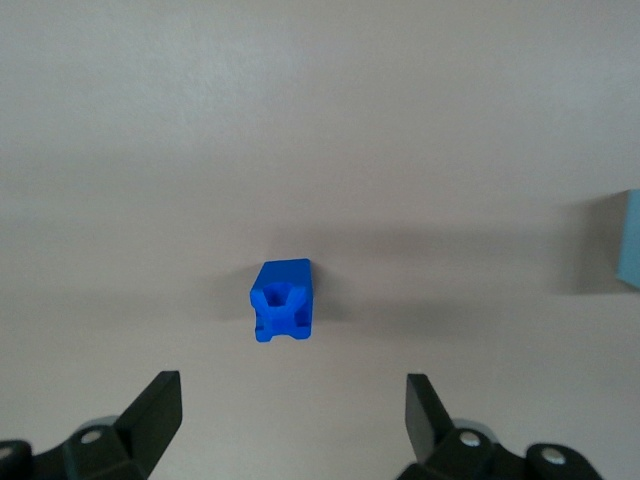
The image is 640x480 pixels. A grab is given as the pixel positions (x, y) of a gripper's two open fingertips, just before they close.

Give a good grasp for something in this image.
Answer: [[244, 306], [322, 299]]

